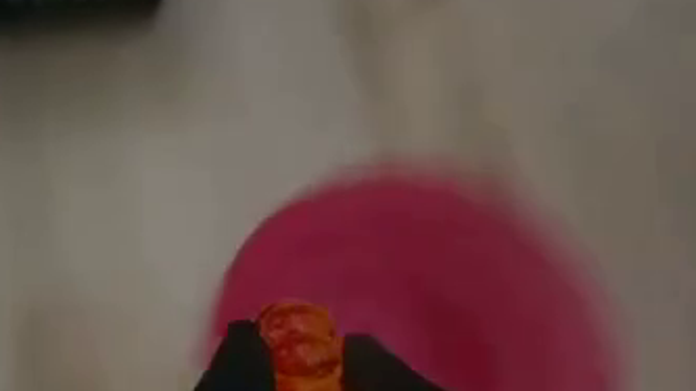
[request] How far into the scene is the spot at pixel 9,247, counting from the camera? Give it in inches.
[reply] 8.3 inches.
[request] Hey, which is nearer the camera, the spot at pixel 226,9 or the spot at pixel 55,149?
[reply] The spot at pixel 55,149.
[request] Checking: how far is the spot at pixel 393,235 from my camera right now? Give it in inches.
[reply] 9.4 inches.
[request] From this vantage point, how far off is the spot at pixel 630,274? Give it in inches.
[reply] 10.3 inches.
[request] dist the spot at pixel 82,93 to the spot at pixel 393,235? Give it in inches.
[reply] 4.8 inches.
